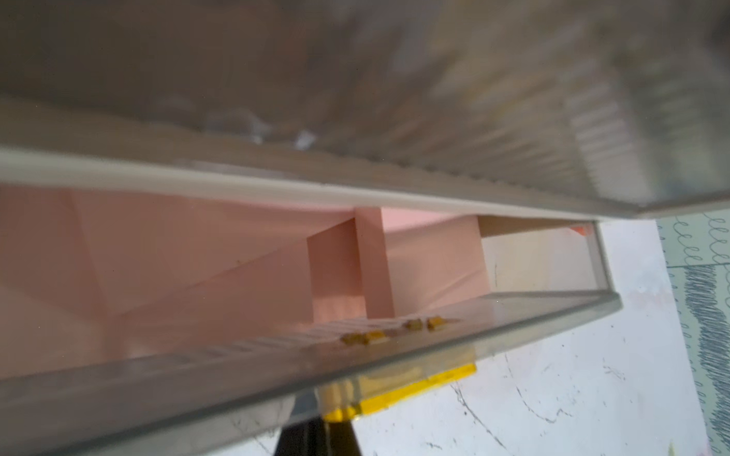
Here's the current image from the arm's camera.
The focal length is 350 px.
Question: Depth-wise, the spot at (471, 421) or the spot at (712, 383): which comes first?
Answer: spot at (471, 421)

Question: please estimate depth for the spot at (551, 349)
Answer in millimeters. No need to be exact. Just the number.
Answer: 265

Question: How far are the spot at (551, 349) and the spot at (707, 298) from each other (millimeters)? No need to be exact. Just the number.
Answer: 379

